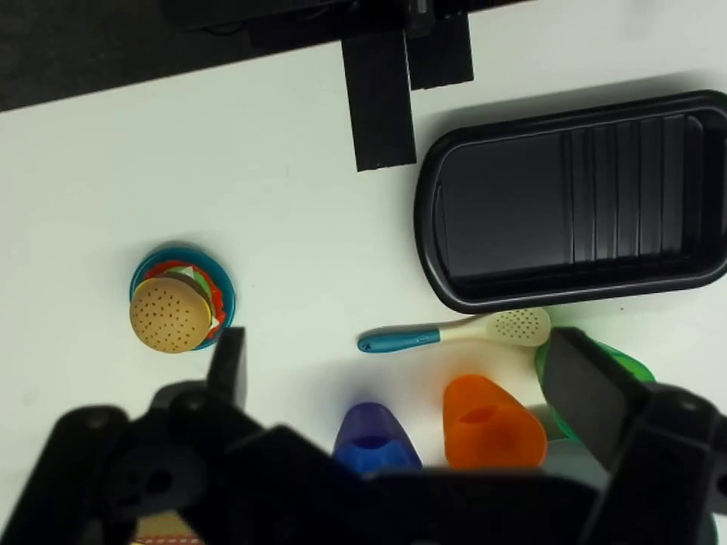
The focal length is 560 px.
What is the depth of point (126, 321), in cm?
53.3
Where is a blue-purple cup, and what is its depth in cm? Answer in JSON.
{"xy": [372, 440], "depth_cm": 46.1}
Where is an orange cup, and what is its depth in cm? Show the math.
Pixel: (489, 434)
Edge pixels: (442, 422), (538, 420)
Size in pixels = sqrt((538 - 442)^2 + (422 - 420)^2) = 96 px
Physical size: about 7.5 cm
Distance = focal length * physical size / size in pixels = 560 * 7.5 / 96 = 43.8 cm
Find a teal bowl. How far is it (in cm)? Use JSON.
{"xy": [226, 283], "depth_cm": 50.1}
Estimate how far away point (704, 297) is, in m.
0.48
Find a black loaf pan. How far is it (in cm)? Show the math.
Pixel: (503, 204)
Edge pixels: (575, 110), (600, 298)
Size in pixels = sqrt((600 - 575)^2 + (298 - 110)^2) = 190 px
Physical size: about 15.3 cm
Distance = focal length * physical size / size in pixels = 560 * 15.3 / 190 = 45.1 cm
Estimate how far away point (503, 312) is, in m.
0.49
